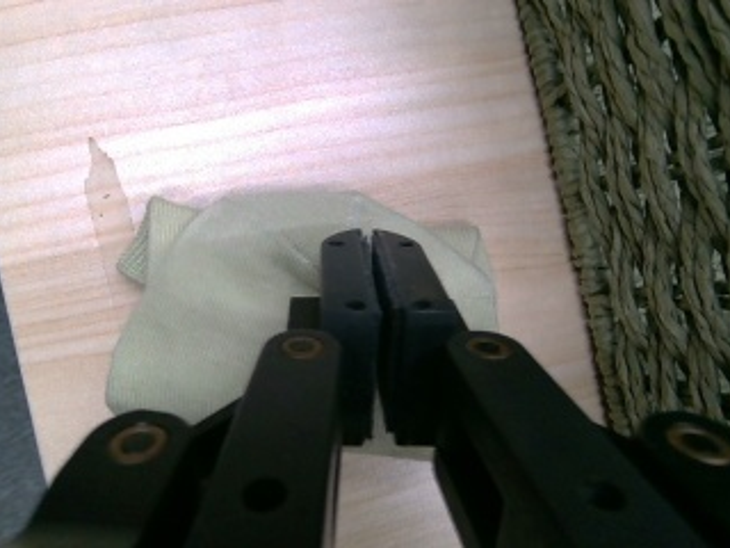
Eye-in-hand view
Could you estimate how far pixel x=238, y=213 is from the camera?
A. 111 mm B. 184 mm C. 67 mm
A. 111 mm
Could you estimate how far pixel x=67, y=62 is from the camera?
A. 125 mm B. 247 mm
A. 125 mm
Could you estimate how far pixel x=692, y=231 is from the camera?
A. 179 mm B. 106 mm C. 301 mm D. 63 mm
B. 106 mm
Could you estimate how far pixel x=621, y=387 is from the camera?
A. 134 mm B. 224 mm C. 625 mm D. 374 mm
A. 134 mm
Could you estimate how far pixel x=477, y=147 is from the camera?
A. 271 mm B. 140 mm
B. 140 mm
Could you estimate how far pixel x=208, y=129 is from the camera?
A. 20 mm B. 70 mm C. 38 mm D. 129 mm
D. 129 mm
